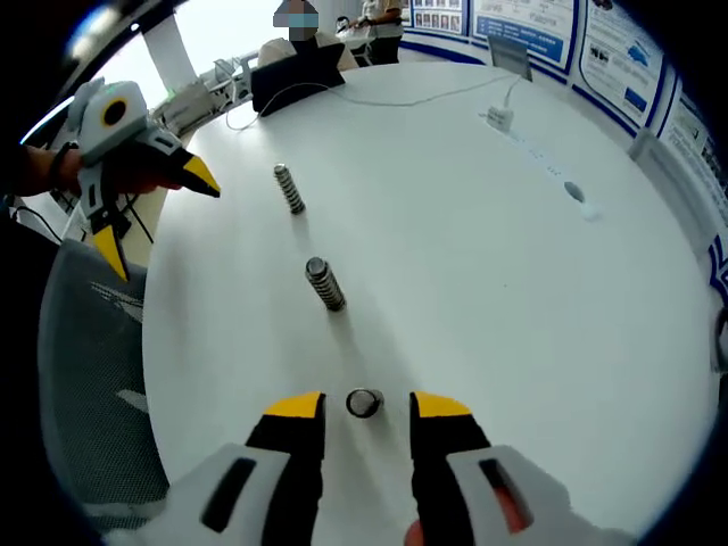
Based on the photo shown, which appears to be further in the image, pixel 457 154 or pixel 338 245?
pixel 457 154

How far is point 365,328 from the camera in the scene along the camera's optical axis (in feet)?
0.568

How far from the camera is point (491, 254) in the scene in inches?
7.53

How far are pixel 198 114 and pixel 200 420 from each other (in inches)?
179.98

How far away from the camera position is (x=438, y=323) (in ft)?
0.556

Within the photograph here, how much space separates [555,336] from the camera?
0.497ft

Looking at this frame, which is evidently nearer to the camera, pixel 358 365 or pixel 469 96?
pixel 358 365

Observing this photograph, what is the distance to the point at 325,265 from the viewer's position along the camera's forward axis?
135 millimetres

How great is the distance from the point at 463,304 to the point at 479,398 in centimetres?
7.3

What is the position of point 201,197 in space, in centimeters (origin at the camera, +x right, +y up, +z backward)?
(-25.0, 12.7, -27.8)

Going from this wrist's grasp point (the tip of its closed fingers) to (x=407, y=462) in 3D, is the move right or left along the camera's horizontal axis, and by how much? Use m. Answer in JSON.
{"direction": "right", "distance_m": 0.022}

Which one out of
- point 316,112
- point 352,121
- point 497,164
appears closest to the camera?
point 497,164

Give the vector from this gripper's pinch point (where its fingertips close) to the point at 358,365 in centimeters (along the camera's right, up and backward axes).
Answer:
(-1.1, 0.3, -3.5)

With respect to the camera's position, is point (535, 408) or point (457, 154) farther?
point (457, 154)

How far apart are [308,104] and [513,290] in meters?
0.501

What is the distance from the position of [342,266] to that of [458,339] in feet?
0.357

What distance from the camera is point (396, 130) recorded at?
294 mm

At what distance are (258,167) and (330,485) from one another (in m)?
0.370

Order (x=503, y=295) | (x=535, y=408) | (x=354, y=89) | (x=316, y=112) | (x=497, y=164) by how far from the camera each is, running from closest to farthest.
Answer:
(x=535, y=408) < (x=503, y=295) < (x=497, y=164) < (x=316, y=112) < (x=354, y=89)

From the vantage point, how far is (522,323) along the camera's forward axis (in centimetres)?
16.1

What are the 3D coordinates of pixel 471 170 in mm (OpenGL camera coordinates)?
(122, 133, -243)

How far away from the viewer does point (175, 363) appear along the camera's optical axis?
168 millimetres

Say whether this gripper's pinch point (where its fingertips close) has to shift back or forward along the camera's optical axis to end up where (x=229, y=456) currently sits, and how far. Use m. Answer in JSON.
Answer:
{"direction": "back", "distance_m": 0.074}

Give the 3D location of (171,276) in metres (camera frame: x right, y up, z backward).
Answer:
(-0.239, 0.006, -0.217)

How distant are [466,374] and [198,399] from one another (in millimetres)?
223

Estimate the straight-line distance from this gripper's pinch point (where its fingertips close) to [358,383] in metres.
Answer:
0.033

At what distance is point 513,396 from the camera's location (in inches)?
5.41
